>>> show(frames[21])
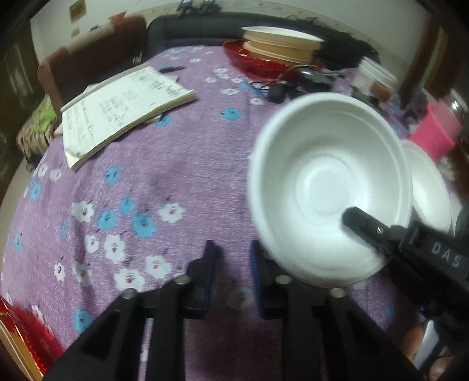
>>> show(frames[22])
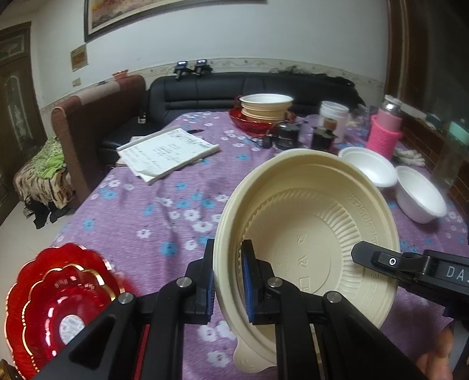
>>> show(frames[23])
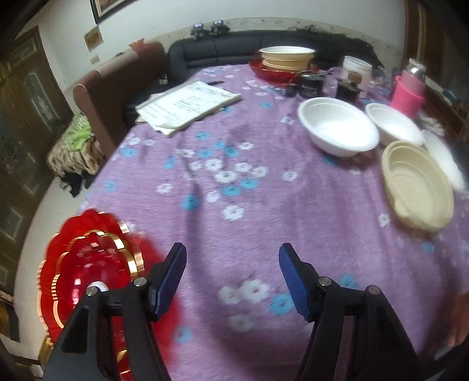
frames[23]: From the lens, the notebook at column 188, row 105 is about 13.4 in away.
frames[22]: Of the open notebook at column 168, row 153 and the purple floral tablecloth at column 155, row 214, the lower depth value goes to the purple floral tablecloth.
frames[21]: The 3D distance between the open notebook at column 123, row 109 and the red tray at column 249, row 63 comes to 8.2 in.
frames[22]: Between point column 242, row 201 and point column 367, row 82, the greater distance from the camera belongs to point column 367, row 82.
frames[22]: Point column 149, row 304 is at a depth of 2.6 in.
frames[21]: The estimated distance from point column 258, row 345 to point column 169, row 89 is 12.1 in.
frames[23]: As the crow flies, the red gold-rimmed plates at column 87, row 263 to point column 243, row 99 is 16.2 in.
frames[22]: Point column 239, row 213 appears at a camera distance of 4.3 in.
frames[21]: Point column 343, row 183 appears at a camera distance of 5.5 in.
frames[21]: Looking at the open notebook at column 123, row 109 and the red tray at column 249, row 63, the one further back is the red tray.
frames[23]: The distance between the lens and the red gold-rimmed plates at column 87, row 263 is 6.5 in.
